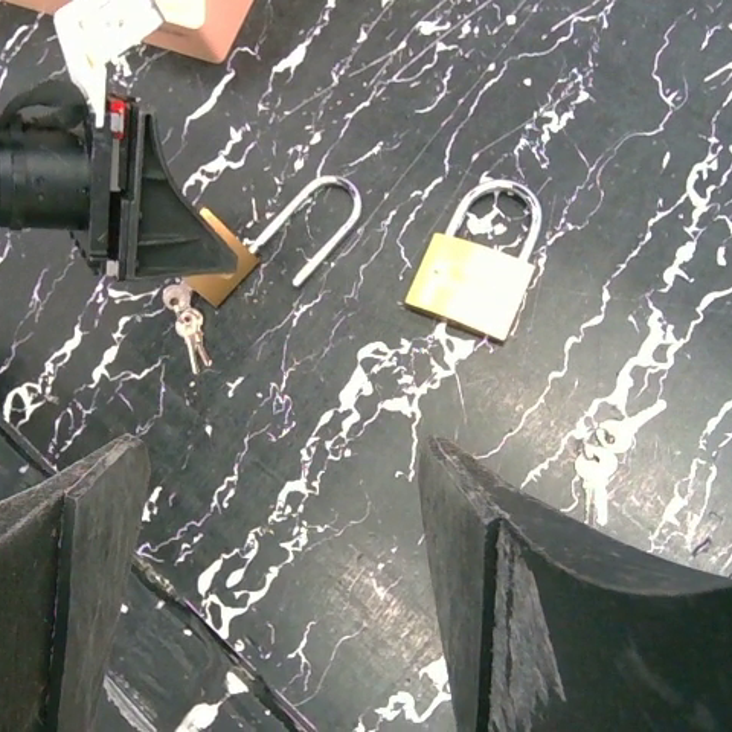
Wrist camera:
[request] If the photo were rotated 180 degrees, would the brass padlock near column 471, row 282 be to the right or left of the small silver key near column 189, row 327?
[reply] Left.
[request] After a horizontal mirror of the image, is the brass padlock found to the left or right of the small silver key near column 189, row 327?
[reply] Left.
